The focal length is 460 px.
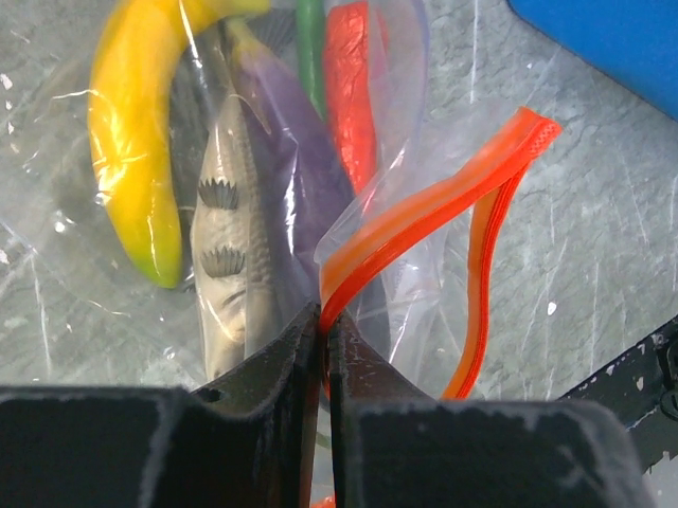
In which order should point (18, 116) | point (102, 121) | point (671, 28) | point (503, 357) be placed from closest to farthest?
1. point (102, 121)
2. point (18, 116)
3. point (671, 28)
4. point (503, 357)

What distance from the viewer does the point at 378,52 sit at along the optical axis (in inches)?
11.03

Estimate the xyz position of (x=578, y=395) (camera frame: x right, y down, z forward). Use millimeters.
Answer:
(195, 115, 366)

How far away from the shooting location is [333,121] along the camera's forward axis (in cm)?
24.3

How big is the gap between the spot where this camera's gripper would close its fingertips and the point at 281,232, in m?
0.09

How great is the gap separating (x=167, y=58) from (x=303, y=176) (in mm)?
81

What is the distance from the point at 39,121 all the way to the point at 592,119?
0.37 meters

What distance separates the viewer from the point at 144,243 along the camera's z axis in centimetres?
21.4

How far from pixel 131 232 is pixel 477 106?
0.763ft

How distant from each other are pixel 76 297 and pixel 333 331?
6.85 inches

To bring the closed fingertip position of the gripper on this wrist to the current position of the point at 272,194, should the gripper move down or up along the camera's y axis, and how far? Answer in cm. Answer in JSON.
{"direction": "up", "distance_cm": 4.8}

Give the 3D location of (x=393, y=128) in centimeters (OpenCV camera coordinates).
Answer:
(3.4, -7.8, 28.4)

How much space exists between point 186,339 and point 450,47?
24.7 cm

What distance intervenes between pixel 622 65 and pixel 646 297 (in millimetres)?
196

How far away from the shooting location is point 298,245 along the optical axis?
0.749ft

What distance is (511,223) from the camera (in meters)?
0.33

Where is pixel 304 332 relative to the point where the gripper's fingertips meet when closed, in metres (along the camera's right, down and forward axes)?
(-0.004, 0.001, -0.036)

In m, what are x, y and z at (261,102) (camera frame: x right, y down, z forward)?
(-0.039, -0.077, 0.231)

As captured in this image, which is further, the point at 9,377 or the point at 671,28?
the point at 671,28

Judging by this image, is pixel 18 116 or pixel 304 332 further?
pixel 18 116

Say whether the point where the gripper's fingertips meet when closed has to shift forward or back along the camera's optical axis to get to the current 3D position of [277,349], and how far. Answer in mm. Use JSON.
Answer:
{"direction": "back", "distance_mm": 48}

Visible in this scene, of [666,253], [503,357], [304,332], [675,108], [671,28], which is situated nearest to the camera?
[304,332]

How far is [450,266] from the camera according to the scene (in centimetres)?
31.2

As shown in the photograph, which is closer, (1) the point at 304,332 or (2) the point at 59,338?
(1) the point at 304,332

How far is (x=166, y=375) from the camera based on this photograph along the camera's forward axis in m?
0.25

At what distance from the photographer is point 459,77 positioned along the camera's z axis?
0.31m

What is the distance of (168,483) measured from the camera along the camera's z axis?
3.1 cm
